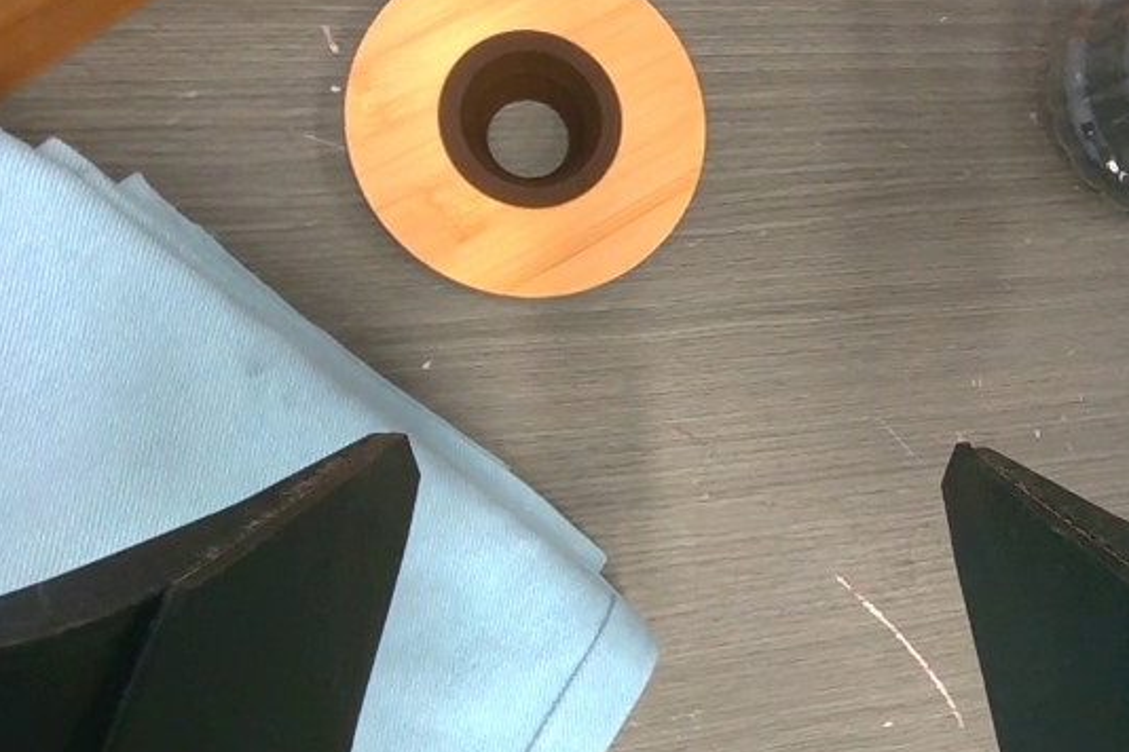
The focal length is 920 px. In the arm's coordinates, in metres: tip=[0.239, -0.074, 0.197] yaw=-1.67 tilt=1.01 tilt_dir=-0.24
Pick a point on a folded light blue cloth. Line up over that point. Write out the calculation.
Folded light blue cloth: at (47, 368)
Spot straight below the gripper: (569, 462)
Error right in the picture ≈ -0.145 m
Error up in the picture ≈ 0.025 m
Picture right, in the arm's axes = (cos(yaw), sin(yaw)) = (cos(-1.67), sin(-1.67)) = (-0.099, -0.995)
Picture up, in the arm's axes = (-sin(yaw), cos(yaw)) = (0.995, -0.099)
Move = error right × picture right + error up × picture up = -0.145 × (-0.099, -0.995) + 0.025 × (0.995, -0.099) = (0.039, 0.142) m
Target = tip + move = (0.239, -0.074) + (0.039, 0.142) = (0.278, 0.068) m
Length of the move = √(0.039² + 0.142²) = 0.147 m
Lined up before the move (within 0.02 m)? 0.147 ≥ 0.02, so no
